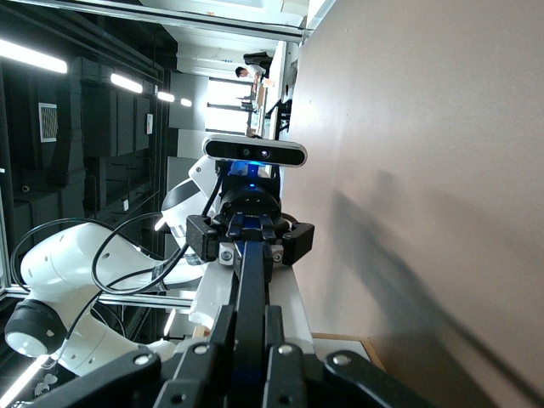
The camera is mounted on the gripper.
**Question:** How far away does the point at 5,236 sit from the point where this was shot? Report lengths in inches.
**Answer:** Roughly 53in from the viewpoint.

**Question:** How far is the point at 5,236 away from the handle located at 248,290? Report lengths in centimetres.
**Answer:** Close to 160cm.

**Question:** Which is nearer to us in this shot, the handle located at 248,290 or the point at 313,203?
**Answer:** That would be the handle located at 248,290.

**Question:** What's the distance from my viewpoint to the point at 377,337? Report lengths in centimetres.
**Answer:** Its depth is about 38cm.

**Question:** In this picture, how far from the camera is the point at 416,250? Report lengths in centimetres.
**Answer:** It's roughly 32cm from the lens.

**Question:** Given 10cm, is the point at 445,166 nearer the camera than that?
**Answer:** No

